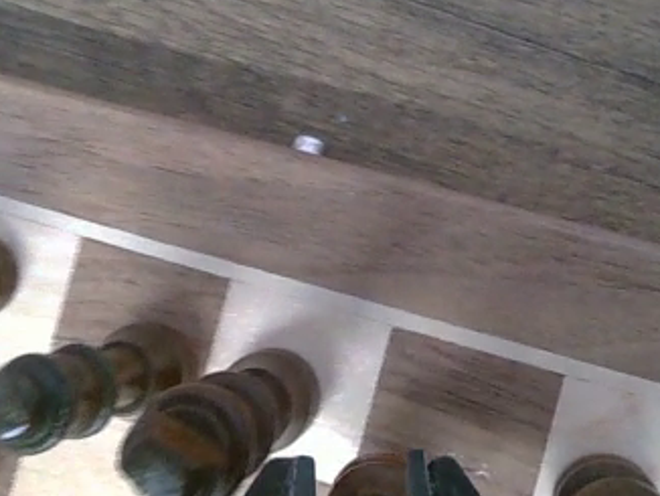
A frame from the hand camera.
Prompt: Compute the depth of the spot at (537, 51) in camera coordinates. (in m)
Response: Roughly 0.162 meters.

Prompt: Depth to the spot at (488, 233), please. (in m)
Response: Roughly 0.138 meters.

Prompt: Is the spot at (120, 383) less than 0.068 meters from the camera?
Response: No.

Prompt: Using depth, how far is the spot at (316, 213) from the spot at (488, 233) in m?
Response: Roughly 0.031 meters.

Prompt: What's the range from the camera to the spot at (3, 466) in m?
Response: Roughly 0.152 meters.

